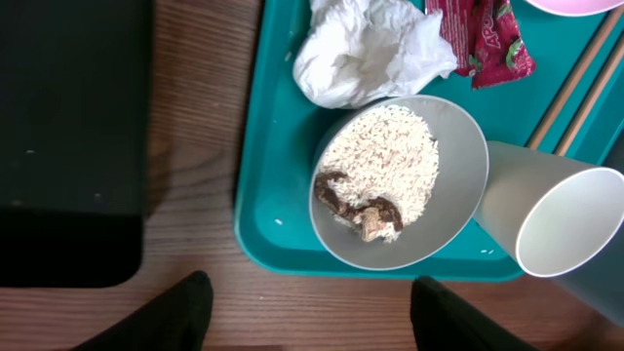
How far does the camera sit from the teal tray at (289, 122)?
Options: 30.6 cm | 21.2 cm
21.2 cm

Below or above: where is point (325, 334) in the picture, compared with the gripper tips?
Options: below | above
below

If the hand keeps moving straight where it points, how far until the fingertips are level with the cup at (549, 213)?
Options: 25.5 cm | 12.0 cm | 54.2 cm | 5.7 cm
12.0 cm

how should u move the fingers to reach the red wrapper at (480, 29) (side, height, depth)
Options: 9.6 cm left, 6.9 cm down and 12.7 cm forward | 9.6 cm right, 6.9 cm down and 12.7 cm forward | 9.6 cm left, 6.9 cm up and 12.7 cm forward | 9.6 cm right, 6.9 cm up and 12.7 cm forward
9.6 cm right, 6.9 cm up and 12.7 cm forward

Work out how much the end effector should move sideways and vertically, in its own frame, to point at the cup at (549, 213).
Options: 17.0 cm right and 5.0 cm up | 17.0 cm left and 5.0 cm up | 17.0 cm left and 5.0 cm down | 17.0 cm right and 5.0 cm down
17.0 cm right and 5.0 cm down

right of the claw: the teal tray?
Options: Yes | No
No

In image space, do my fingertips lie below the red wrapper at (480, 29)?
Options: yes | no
yes

